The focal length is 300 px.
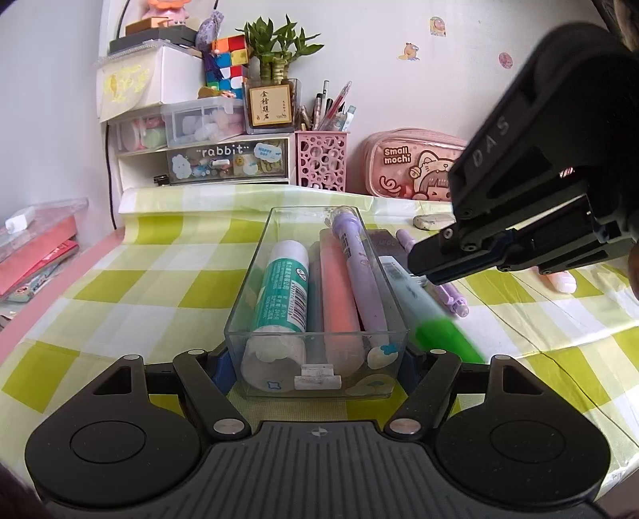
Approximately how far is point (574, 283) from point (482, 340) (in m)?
0.139

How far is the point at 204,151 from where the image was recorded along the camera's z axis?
0.301 m

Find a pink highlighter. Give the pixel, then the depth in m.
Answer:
(338, 296), 0.154 m

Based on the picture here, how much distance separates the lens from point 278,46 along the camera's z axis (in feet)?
1.104

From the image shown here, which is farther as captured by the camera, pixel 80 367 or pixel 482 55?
pixel 482 55

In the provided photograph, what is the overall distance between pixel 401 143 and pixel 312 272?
26.6cm

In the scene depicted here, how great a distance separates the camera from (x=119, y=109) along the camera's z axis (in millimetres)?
227

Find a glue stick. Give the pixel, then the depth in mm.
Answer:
(284, 292), 155 mm

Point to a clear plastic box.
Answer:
(256, 280)

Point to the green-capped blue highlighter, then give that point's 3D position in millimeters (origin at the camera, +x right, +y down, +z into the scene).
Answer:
(443,337), at (72, 40, 158)

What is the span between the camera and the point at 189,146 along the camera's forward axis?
0.964 feet

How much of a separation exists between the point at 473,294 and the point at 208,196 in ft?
0.882

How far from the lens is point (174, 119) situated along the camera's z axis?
0.889 ft

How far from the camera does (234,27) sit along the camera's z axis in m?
0.332

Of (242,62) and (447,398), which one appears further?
(242,62)

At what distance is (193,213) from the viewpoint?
11.76 inches

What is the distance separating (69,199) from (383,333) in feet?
2.083

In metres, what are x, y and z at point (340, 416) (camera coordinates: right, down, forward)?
(0.010, 0.065, 0.120)

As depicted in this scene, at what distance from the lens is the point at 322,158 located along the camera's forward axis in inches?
15.69

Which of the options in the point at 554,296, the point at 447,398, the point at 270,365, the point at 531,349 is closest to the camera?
the point at 447,398

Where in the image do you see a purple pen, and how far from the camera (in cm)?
[362,280], 15.8 cm

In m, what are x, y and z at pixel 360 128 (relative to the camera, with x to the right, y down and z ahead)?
(0.066, -0.222, 0.431)
